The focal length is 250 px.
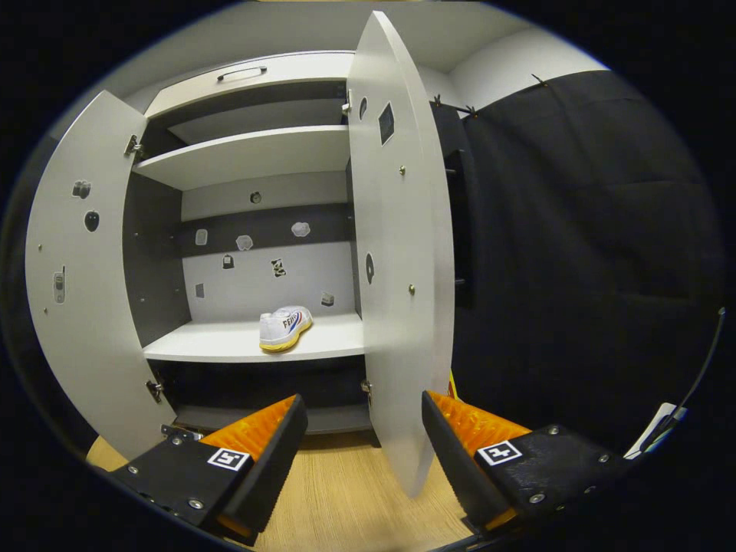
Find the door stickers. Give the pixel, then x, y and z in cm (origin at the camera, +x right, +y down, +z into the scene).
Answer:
(386, 123), at (1.8, -16.3, 18.7)

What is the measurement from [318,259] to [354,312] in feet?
0.659

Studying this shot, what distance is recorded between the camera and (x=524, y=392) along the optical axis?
2.650 feet

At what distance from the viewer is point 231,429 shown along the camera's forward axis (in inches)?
3.40

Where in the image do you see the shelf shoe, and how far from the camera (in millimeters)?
(281, 327), 404 millimeters

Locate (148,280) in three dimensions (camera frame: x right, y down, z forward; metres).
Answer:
(-0.529, 0.009, 0.413)

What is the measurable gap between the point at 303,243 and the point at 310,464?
0.673m

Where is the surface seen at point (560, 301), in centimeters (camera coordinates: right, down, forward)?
(73.1, 10.3, 71.0)

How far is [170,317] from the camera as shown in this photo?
498 millimetres

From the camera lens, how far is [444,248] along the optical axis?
14.4cm

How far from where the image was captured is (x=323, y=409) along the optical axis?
52.7cm

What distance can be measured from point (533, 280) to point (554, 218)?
11.75 inches

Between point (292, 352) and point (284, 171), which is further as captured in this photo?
point (284, 171)

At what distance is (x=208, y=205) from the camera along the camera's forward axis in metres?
0.596

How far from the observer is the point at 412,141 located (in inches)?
5.76

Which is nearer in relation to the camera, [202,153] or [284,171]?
[202,153]

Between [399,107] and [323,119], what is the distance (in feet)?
1.853

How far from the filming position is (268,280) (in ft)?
2.180

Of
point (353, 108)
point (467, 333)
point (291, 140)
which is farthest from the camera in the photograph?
point (467, 333)
